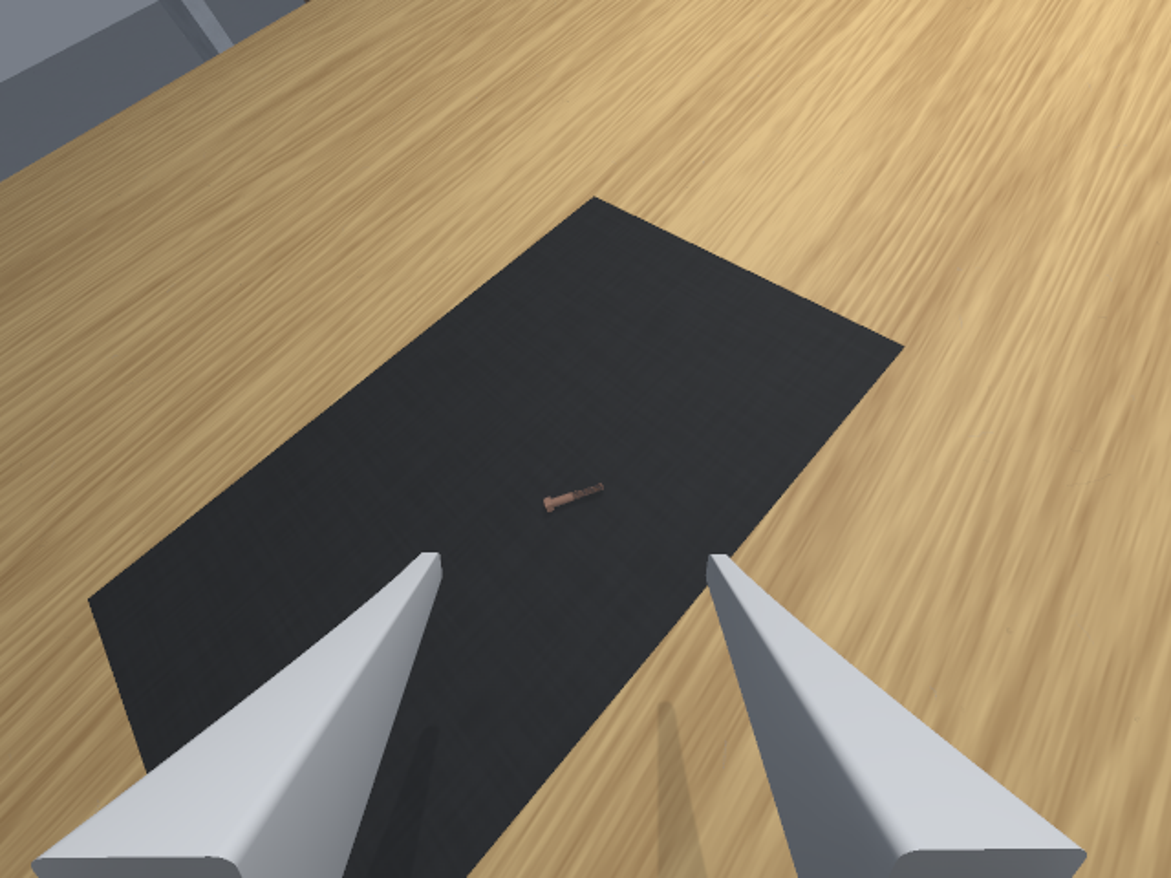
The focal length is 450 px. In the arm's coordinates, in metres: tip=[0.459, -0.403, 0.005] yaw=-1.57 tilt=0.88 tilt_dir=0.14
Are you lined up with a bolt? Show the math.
Bolt: pixel (569, 496)
Spot straight below the gripper: (600, 598)
Offset right in the picture ≈ -0.012 m
Offset up in the picture ≈ 0.044 m
Picture right, in the arm's axes = (cos(yaw), sin(yaw)) = (cos(-1.57), sin(-1.57)) = (0.001, -1.000)
Picture up, in the arm's axes = (-sin(yaw), cos(yaw)) = (1.000, 0.001)
Move = offset right * picture right + offset up * picture up = -0.012 * (0.001, -1.000) + 0.044 * (1.000, 0.001) = (0.044, 0.012) m
Target = tip + move = (0.459, -0.403) + (0.044, 0.012) = (0.503, -0.391) m
Length of the move = sqrt(0.044^2 + 0.012^2) = 0.046 m
Lined up (within 0.02 m)? 0.046 >= 0.02, so no
